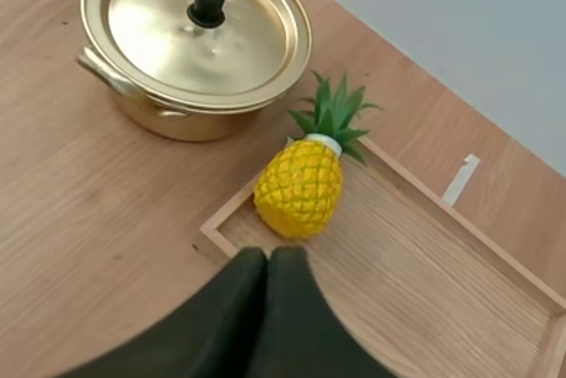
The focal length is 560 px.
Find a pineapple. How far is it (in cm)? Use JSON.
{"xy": [298, 191], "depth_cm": 37.1}
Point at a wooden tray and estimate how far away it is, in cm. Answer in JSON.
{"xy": [430, 295], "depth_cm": 42.4}
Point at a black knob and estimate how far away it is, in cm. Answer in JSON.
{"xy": [205, 12], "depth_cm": 40.6}
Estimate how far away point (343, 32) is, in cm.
58.1
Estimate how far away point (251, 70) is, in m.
0.413
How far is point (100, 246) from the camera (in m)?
0.369
